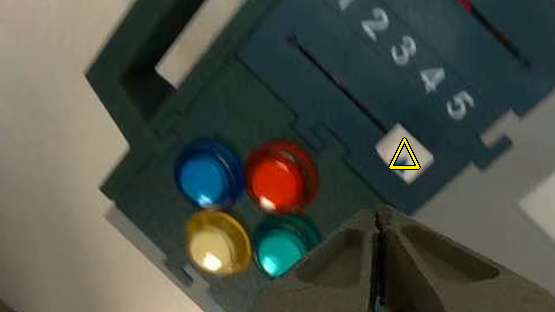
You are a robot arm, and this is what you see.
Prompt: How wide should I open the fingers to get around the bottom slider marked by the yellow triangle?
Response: Width-wise, the bottom slider marked by the yellow triangle comes in at 2.0 centimetres.

